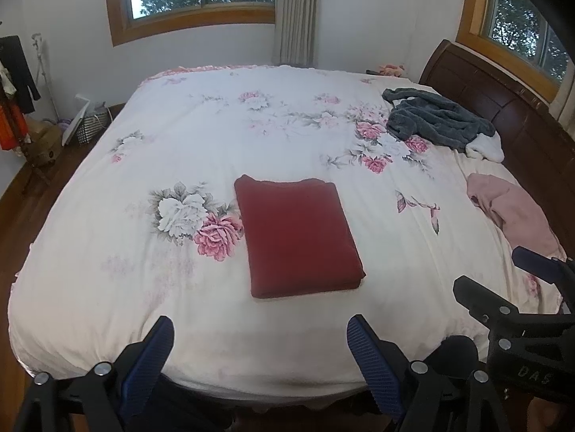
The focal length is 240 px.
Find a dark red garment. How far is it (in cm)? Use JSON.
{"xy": [297, 236], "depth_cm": 50.5}
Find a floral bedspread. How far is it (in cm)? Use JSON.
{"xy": [220, 138], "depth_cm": 80.3}
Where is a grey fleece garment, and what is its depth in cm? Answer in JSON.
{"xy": [435, 117], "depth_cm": 78.3}
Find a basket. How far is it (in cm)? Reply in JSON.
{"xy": [91, 120], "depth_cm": 166.2}
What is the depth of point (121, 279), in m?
0.48
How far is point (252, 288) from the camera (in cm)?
46.0
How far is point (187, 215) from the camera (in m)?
0.57
